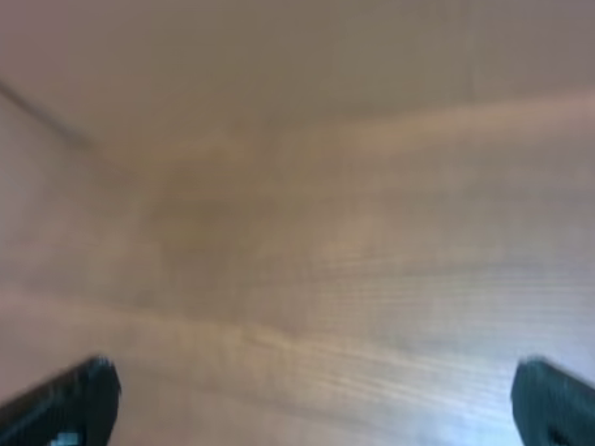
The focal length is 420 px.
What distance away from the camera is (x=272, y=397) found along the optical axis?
47.2 centimetres

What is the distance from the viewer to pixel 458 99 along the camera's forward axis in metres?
0.595

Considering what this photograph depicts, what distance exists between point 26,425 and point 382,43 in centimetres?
59.2

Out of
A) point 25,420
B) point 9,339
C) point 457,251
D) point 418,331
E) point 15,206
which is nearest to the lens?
point 25,420

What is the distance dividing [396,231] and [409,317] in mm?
114

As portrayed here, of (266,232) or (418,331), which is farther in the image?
(266,232)

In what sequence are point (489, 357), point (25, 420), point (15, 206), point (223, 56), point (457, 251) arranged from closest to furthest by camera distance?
point (25, 420)
point (489, 357)
point (457, 251)
point (223, 56)
point (15, 206)

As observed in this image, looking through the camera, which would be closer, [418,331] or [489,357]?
[489,357]

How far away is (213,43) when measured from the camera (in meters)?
0.650

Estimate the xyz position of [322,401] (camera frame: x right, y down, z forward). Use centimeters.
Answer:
(2.7, 18.8, 44.5)

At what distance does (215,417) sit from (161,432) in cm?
7.6

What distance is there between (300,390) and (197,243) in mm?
295

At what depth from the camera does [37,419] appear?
0.228 feet

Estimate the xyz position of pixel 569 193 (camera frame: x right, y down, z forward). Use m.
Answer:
(0.301, -0.033, 0.453)

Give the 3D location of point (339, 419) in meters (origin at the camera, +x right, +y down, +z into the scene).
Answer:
(0.044, 0.200, 0.428)

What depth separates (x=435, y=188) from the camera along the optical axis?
0.531m

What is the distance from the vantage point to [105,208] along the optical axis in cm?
82.2

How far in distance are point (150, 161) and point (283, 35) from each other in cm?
39.0

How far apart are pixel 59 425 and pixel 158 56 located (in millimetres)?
726

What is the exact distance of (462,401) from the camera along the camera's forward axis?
38.9 centimetres

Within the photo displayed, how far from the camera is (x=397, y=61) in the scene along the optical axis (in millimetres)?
587

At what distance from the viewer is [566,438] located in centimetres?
7.5

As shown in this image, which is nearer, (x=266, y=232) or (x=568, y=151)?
(x=568, y=151)
